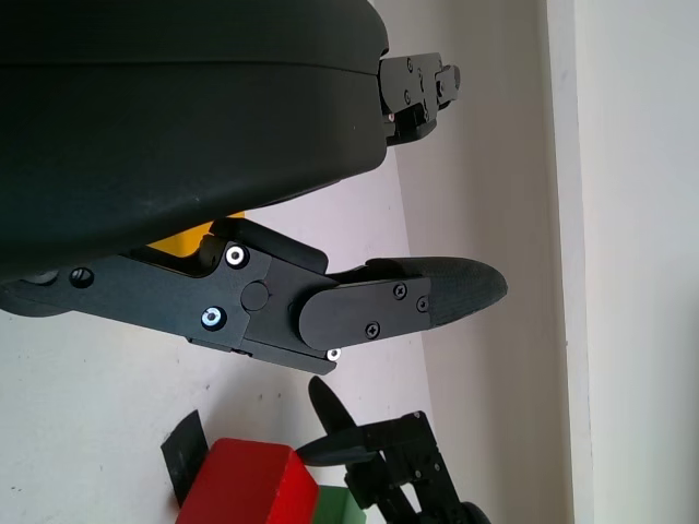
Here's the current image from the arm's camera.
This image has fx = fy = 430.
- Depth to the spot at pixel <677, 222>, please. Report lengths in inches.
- Roughly 19.2 inches
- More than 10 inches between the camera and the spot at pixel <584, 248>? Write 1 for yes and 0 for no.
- 1
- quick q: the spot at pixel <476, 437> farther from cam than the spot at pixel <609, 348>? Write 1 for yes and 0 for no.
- 1
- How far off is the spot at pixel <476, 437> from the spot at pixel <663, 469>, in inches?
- Roughly 9.8 inches
